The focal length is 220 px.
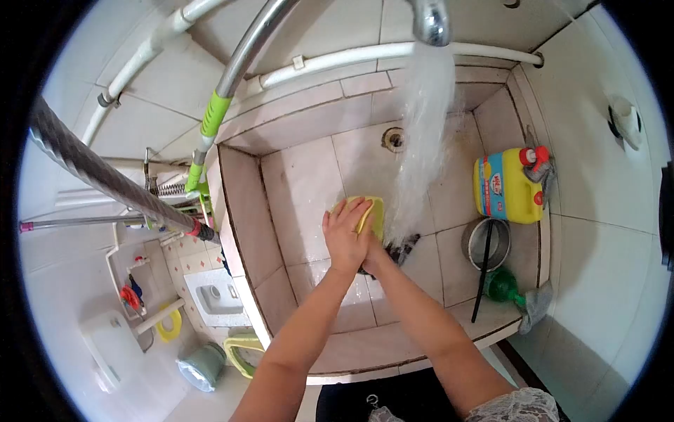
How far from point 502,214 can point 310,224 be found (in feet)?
1.476

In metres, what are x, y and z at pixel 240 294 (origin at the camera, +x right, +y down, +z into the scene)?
(-0.214, 0.154, 0.372)

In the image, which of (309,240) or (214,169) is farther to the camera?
(309,240)

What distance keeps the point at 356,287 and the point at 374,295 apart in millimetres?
52

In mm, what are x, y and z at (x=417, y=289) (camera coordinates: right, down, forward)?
(122, 127, 353)

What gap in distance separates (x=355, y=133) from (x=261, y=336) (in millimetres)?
515

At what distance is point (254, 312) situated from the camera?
375mm

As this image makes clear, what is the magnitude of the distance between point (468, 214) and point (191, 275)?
4.996 ft

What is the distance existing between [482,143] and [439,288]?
1.354ft

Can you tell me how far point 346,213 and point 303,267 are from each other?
0.240 metres

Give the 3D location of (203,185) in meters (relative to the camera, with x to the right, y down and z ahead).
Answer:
(-0.343, -0.074, 0.425)

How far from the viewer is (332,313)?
12.96 inches

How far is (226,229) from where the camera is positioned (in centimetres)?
36.3

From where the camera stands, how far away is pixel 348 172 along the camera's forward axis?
20.39 inches

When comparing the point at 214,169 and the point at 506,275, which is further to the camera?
the point at 506,275

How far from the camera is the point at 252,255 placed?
0.403 meters

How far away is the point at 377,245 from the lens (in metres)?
0.395

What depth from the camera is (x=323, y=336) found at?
307 mm

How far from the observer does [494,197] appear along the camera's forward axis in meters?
0.396

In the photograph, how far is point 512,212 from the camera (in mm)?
335

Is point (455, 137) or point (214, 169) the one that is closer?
point (214, 169)
